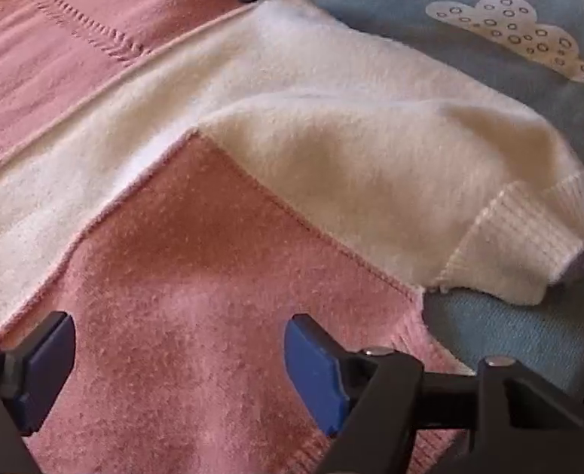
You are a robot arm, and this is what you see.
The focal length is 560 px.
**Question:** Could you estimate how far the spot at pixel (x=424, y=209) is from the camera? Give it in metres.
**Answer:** Roughly 0.208 metres from the viewpoint.

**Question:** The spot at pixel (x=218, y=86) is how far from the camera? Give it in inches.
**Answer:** It's roughly 11.4 inches from the lens.

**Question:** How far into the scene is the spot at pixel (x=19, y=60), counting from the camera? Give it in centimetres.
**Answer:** The spot at pixel (x=19, y=60) sits about 34.1 centimetres away.

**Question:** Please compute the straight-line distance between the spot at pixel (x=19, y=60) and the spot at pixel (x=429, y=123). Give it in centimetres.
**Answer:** They're about 28.3 centimetres apart.

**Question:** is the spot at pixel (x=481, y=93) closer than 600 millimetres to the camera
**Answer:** yep

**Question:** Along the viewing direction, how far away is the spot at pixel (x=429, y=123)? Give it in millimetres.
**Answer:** Roughly 216 millimetres.

